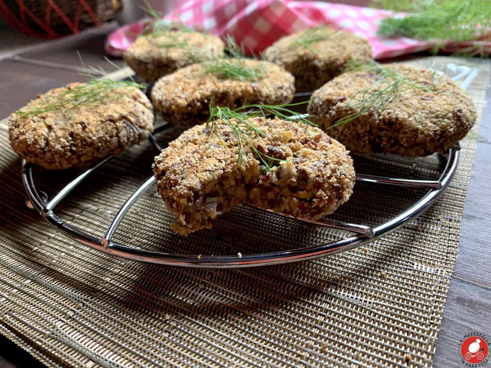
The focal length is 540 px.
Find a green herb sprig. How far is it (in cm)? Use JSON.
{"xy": [83, 92], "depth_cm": 26.7}
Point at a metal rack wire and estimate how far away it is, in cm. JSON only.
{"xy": [238, 260], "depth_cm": 19.6}
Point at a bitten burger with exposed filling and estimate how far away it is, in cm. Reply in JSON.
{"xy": [249, 180], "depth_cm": 21.3}
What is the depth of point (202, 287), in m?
0.208
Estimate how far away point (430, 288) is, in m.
0.200
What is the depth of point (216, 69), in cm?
29.2
